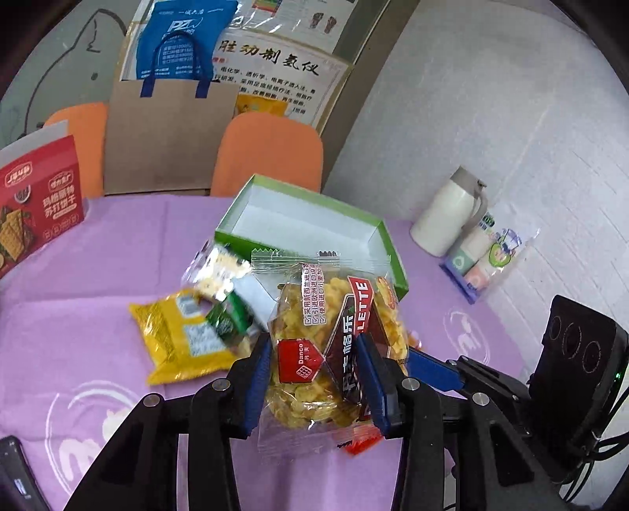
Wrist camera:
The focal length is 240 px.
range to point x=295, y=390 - 4.1 in
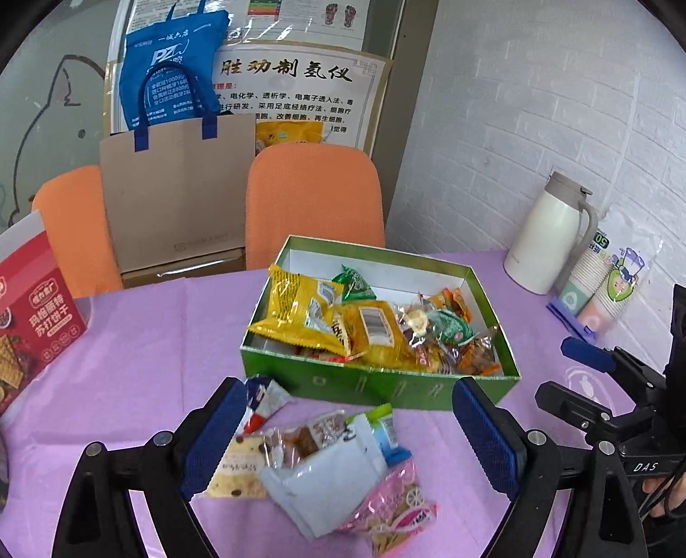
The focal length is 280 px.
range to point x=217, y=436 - 2.9 in
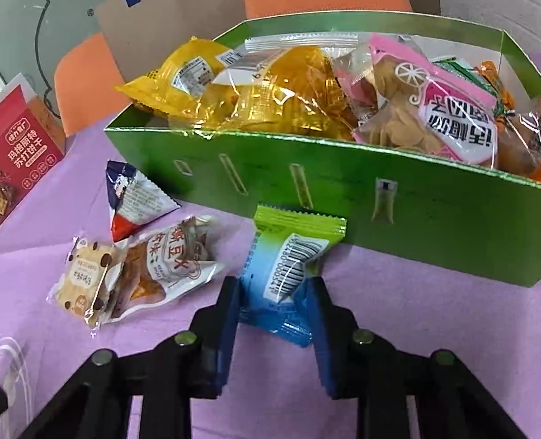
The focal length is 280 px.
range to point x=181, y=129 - 4.9 in
